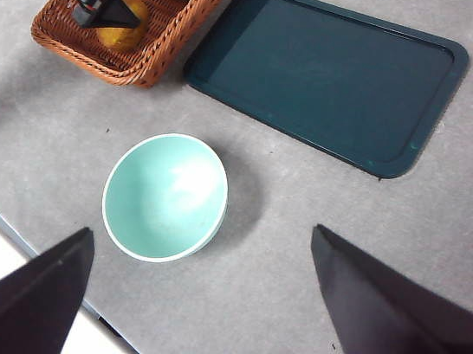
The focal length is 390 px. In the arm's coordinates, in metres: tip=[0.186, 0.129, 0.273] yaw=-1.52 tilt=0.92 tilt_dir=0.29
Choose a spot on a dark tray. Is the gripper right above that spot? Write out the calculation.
Dark tray: at (326, 68)
Spot straight below the gripper: (289, 319)
Offset right in the image ≈ 0.065 m
Offset up in the image ≈ 0.243 m
Image right, in the arm's axes = (cos(yaw), sin(yaw)) = (cos(-1.52), sin(-1.52)) = (0.051, -0.999)
Image up, in the arm's axes = (-sin(yaw), cos(yaw)) = (0.999, 0.051)
Move = offset right × image right + offset up × image up = 0.065 × (0.051, -0.999) + 0.243 × (0.999, 0.051) = (0.246, -0.053) m
Target = tip + move = (0.186, 0.129) + (0.246, -0.053) = (0.432, 0.076) m
Length of the move = √(0.246² + (-0.053)²) = 0.252 m
Lined up (within 0.02 m)? 0.252 ≥ 0.02, so no
